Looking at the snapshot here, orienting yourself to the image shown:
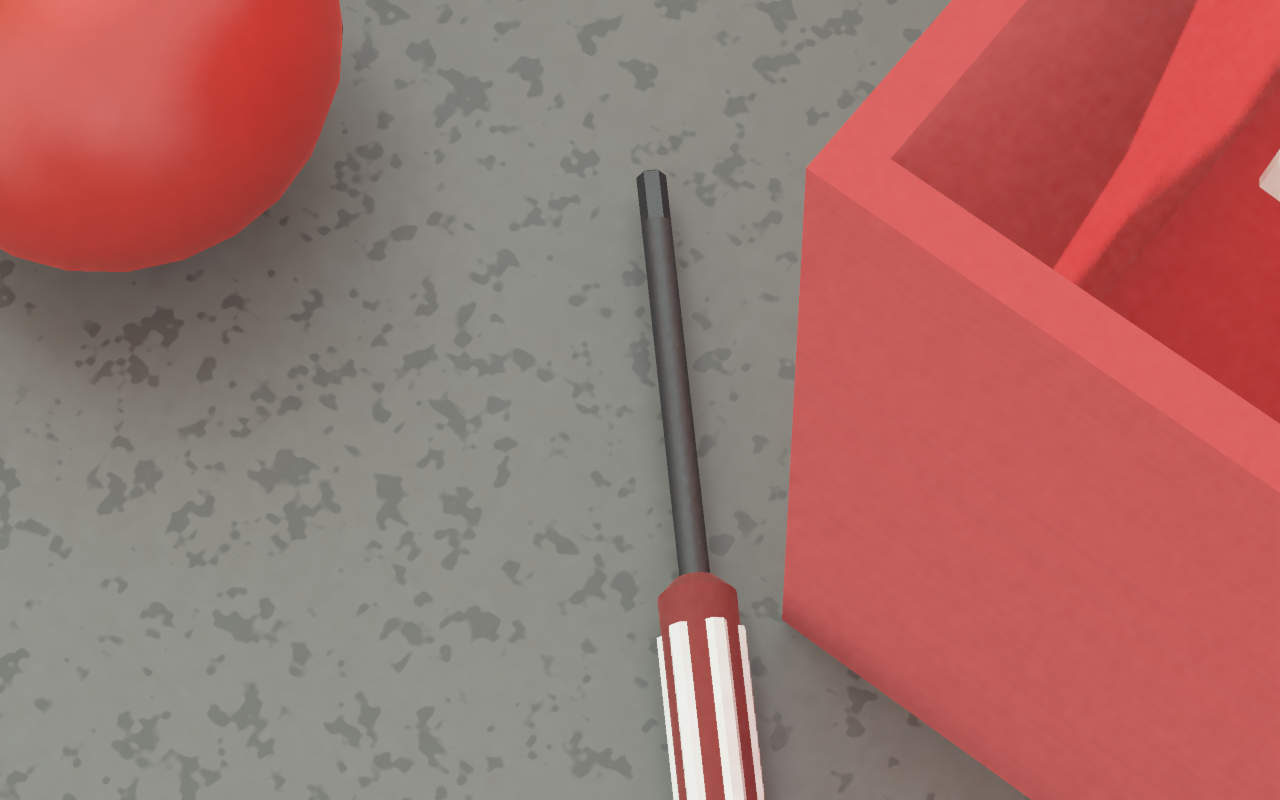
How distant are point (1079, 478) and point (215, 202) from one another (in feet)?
0.619

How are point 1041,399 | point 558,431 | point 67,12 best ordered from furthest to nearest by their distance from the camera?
point 558,431
point 67,12
point 1041,399

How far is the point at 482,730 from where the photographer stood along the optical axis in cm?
76.2

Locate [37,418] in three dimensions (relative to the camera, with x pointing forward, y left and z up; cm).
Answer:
(78.8, 10.8, -0.3)

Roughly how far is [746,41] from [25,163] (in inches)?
5.81

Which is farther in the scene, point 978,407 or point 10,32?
point 10,32

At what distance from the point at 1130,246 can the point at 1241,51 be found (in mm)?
42

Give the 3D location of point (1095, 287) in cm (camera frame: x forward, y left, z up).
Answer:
(78.1, -8.1, 2.0)

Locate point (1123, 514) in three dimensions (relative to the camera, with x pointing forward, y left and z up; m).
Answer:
(0.635, -0.070, -0.017)

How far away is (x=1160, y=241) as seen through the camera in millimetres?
797

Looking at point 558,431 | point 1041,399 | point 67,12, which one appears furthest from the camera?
point 558,431

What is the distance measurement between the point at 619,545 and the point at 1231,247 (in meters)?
0.125

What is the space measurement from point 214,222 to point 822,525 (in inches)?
4.86

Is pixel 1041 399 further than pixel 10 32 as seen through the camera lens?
No

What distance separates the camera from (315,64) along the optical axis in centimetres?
76.1

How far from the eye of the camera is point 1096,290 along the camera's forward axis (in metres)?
0.783

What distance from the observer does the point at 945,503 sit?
0.677 meters

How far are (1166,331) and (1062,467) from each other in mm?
158

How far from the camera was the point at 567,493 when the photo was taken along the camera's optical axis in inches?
30.73

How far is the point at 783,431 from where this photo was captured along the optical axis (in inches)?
30.92

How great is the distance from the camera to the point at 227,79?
0.744 m

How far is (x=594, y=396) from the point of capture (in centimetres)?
78.9
